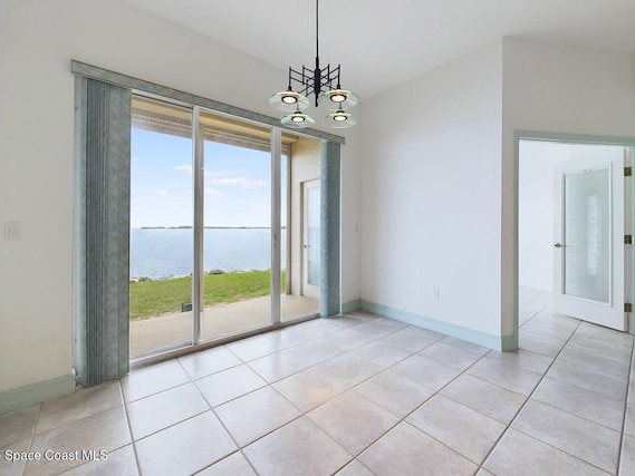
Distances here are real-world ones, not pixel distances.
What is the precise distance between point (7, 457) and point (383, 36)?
13.8ft

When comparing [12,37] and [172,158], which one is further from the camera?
[172,158]

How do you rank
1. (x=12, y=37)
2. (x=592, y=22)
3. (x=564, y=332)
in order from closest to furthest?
(x=12, y=37) → (x=592, y=22) → (x=564, y=332)

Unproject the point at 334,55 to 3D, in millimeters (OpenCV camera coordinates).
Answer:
(187, -2043, 3219)

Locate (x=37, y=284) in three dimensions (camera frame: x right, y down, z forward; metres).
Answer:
(-2.02, 0.34, 2.08)

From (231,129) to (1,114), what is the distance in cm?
194

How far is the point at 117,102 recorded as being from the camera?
7.79 ft

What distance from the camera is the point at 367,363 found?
105 inches

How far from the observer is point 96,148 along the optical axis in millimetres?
2284

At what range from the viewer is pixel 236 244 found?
3.63 m

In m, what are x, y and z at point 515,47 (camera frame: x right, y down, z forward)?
(2.01, -1.94, 2.94)

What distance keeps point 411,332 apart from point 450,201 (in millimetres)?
1629

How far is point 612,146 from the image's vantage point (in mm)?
3452

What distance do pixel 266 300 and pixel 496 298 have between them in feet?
9.95

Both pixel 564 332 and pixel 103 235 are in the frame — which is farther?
pixel 564 332

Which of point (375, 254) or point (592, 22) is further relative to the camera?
point (375, 254)

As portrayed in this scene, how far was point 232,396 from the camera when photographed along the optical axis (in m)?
2.16

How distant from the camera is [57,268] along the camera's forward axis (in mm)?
2151

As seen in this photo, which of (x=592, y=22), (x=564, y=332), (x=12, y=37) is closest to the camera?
(x=12, y=37)

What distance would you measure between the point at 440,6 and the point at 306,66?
1.56m

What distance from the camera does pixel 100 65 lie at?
7.58 ft

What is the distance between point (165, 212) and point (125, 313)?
3.31 feet

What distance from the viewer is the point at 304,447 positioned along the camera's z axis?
165cm
